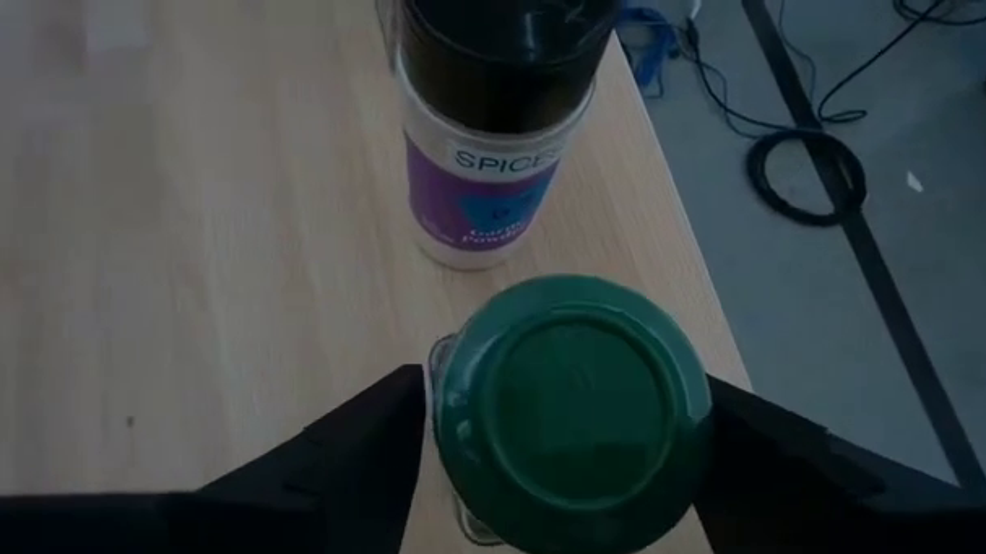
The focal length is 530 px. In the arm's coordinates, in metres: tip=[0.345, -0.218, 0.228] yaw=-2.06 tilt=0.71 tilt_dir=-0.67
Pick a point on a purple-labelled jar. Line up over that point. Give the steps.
Purple-labelled jar: pixel (499, 155)
Spot straight below the gripper: (546, 386)
Error right in the picture ~ -0.009 m
Error up in the picture ~ 0.054 m
Picture right, in the arm's axes = (cos(yaw), sin(yaw)) = (cos(-2.06), sin(-2.06)) = (-0.470, -0.883)
Picture up, in the arm's axes = (-sin(yaw), cos(yaw)) = (0.883, -0.470)
Move = error right * picture right + error up * picture up = -0.009 * (-0.470, -0.883) + 0.054 * (0.883, -0.470) = (0.052, -0.017) m
New position = tip + move = (0.345, -0.218) + (0.052, -0.017) = (0.397, -0.235) m
Length of the move = sqrt(0.052**2 + (-0.017)**2) = 0.055 m
Already lined up (within 0.02 m)? 0.055 >= 0.02, so no
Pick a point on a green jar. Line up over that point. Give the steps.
Green jar: pixel (572, 413)
Spot straight below the gripper: (546, 386)
Error right in the picture ~ -0.003 m
Error up in the picture ~ -0.009 m
Picture right, in the arm's axes = (cos(yaw), sin(yaw)) = (cos(-2.06), sin(-2.06)) = (-0.470, -0.883)
Picture up, in the arm's axes = (-sin(yaw), cos(yaw)) = (0.883, -0.470)
Move = error right * picture right + error up * picture up = -0.003 * (-0.470, -0.883) + (-0.009) * (0.883, -0.470) = (-0.007, 0.007) m
New position = tip + move = (0.345, -0.218) + (-0.007, 0.007) = (0.338, -0.211) m
Length of the move = sqrt((-0.007)**2 + 0.007**2) = 0.010 m
Already lined up (within 0.02 m)? 0.010 < 0.02, so yes
